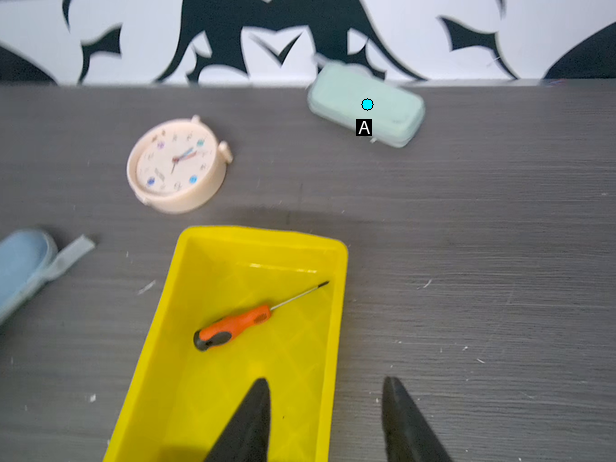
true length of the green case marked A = 6.8 in
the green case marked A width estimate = 3.3 in
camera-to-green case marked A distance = 17.0 in
